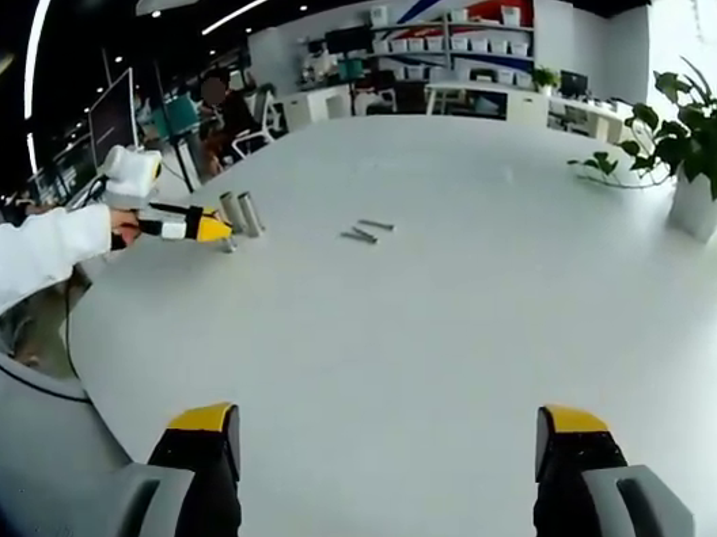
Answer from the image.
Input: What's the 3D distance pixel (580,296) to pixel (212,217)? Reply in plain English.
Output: It comes to 44.3 cm.
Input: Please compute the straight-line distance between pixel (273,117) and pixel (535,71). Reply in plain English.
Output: About 319.8 cm apart.
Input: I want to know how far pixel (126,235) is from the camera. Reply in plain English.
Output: Somewhere near 27.5 cm.
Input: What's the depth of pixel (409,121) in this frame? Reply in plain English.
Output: 88.9 cm.
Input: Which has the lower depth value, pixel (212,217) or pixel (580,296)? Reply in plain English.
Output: Pixel (580,296) sits closer.
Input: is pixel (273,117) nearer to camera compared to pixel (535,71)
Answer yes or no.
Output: No
